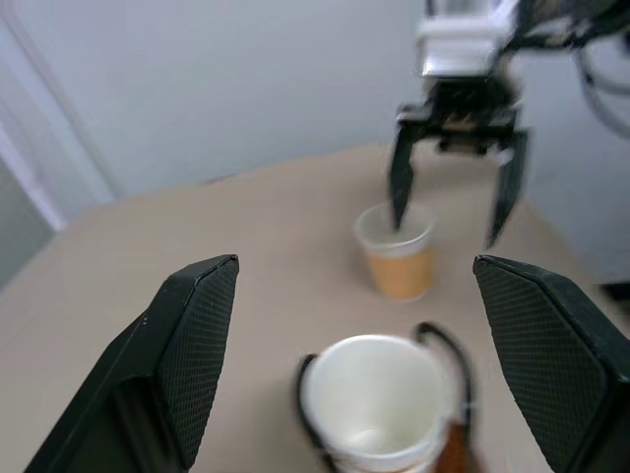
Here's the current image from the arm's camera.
**Question:** From the camera, how far is the surface at x=583, y=445 in cm?
**Answer:** 6.3

**Question:** Let me know the depth of the surface at x=483, y=74. I need it in cm.
**Answer:** 19.8

**Question:** For the surface at x=509, y=302 and the surface at x=155, y=429, which is farther from the camera?
**Answer:** surface at x=509, y=302

**Question:** Is the surface at x=336, y=380 farther from the camera than the surface at x=63, y=230? Return a boolean.
**Answer:** false

**Question:** What's the z-distance of the surface at x=161, y=444 from the camera in cm?
**Answer:** 6.3

